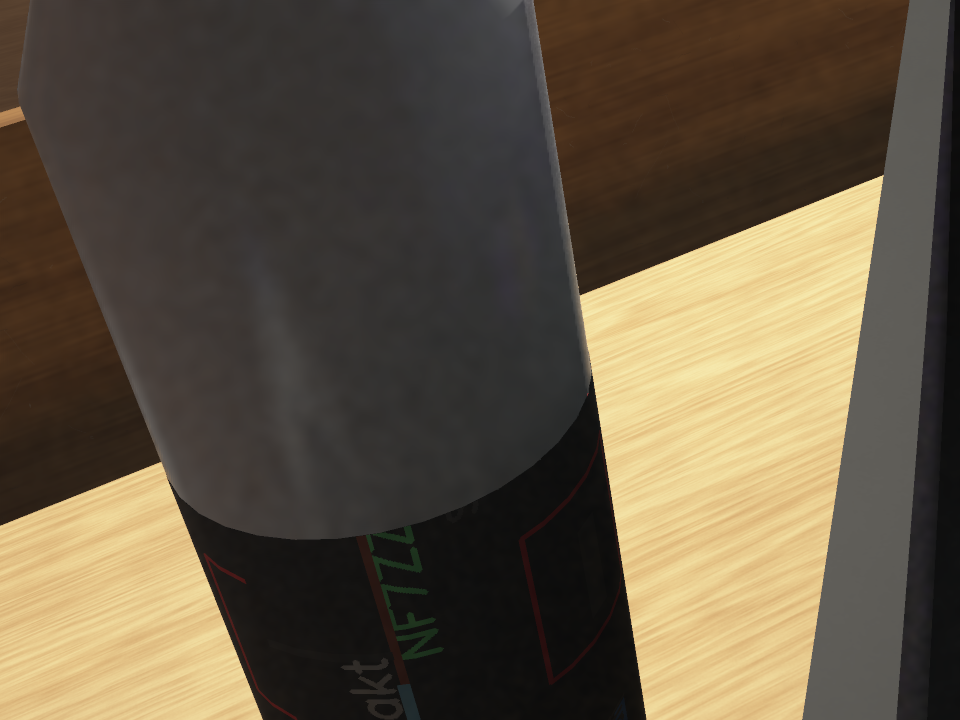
Prompt: If I'm looking through this camera, how far away is point (x=565, y=644)?
Response: 248 mm

Prompt: What distance is point (x=411, y=315) from the camera at?
Response: 197 mm

Prompt: Point (x=512, y=58) to point (x=694, y=461), how far?
Response: 292 mm

Prompt: Between point (x=512, y=58) and point (x=650, y=673), what's closest to the camera?
Response: Point (x=512, y=58)

Prompt: Do you think point (x=694, y=461) or point (x=235, y=121) is closer to the camera?
Response: Point (x=235, y=121)

Prompt: From the viewpoint of this shot, is point (x=846, y=180) under 1000 mm away? Reply YES or NO.
Response: YES

Prompt: Give the 3D distance separating point (x=846, y=180) and point (x=235, y=121).
Response: 580 mm

